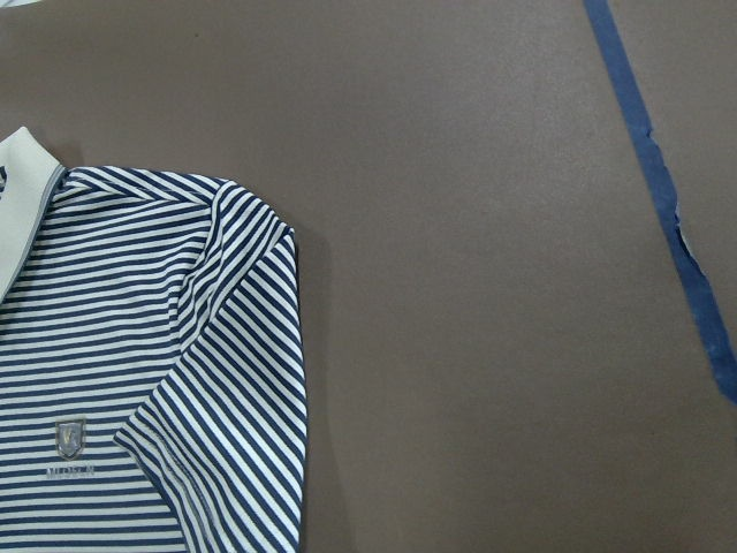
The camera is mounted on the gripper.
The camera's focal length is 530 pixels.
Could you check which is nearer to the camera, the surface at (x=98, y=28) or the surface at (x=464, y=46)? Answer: the surface at (x=464, y=46)
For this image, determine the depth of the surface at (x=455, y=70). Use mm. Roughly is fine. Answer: 275 millimetres
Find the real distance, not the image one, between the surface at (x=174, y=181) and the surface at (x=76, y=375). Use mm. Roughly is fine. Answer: 123 millimetres
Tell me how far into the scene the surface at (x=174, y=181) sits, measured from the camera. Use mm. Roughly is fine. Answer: 304 millimetres
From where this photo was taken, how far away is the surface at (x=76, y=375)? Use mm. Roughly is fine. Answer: 301 millimetres
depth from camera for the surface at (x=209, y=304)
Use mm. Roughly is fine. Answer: 282 millimetres
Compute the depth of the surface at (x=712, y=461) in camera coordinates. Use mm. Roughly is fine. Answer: 209 millimetres
